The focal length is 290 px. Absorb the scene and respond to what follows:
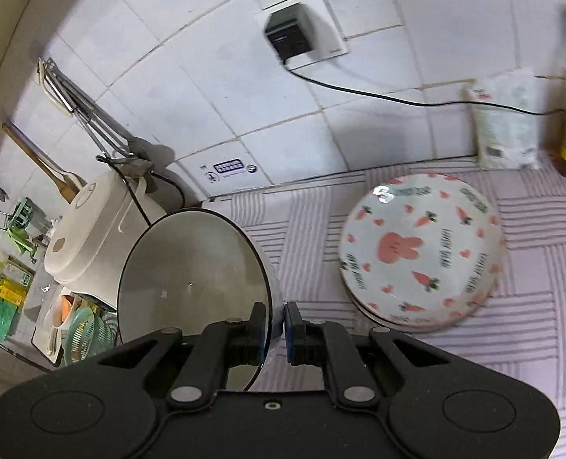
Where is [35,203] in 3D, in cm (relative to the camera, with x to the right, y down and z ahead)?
(-94.3, -11.3, 81.5)

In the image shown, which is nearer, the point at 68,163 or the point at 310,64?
the point at 310,64

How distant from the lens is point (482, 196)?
0.942 ft

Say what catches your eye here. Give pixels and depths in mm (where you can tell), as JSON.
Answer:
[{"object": "striped tabletop", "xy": [532, 325]}, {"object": "grey bowl", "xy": [194, 282], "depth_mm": 170}]

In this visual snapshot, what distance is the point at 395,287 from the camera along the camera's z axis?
31.0 centimetres

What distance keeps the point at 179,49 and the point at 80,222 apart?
0.334 metres

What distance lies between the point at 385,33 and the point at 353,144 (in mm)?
190

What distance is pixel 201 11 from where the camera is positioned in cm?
28.1

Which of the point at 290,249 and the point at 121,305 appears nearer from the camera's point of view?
the point at 121,305

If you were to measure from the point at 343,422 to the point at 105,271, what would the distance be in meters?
0.493

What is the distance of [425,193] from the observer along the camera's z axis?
13.68 inches

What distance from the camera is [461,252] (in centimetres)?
29.1

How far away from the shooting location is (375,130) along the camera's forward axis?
406mm

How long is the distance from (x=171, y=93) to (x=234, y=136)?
129 mm

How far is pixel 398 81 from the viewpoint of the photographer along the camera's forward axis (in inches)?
12.90

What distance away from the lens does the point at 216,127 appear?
17.94 inches

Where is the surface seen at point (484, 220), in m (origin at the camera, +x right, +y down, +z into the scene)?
(0.235, -0.013, 0.280)
